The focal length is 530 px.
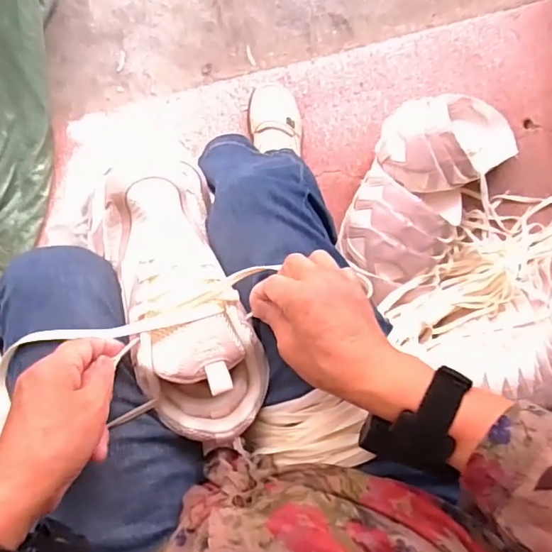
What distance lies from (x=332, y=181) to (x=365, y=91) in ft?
0.594

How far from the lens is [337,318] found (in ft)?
1.152

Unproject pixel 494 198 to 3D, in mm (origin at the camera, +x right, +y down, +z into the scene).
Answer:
(391, -139, 944)

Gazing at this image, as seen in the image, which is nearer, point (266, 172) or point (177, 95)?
point (266, 172)

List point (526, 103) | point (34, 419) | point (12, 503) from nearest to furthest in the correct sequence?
point (12, 503), point (34, 419), point (526, 103)

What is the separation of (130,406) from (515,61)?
0.961 meters

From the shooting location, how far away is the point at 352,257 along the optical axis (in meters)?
0.810

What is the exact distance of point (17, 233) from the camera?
2.742 ft

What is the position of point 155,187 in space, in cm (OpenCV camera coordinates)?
(-9.7, -7.1, 42.5)

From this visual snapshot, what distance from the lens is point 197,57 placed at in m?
0.932

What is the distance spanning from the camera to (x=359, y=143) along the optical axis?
3.058ft

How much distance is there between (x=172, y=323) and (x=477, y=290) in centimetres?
59.5

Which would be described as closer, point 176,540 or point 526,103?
point 176,540

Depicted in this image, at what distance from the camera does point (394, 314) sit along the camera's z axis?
691 mm

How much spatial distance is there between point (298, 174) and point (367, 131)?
46.0 centimetres

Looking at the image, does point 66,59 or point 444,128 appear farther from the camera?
point 66,59

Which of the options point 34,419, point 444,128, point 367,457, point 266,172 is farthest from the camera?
point 444,128

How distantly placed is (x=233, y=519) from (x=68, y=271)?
8.71 inches

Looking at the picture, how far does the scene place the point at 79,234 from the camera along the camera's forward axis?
1.782ft

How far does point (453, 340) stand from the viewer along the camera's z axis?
798mm

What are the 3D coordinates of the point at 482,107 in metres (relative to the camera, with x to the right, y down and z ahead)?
(0.364, -0.296, 0.929)

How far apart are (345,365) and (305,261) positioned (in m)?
0.093

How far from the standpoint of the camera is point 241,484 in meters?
0.379
